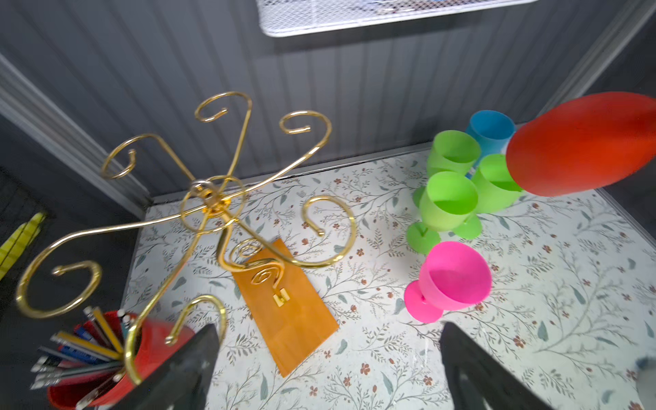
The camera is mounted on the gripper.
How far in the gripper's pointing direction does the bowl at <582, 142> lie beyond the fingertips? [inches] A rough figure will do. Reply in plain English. In the pointing direction, the distance still to close between the jaws and the bowl at <582, 142> is 5 in.
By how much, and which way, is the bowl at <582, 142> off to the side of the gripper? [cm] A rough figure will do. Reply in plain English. The off-center distance of the bowl at <582, 142> from the gripper centerline is 20 cm right.
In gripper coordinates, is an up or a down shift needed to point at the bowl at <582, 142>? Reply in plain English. In gripper coordinates, the vertical direction toward the bowl at <582, 142> is up.
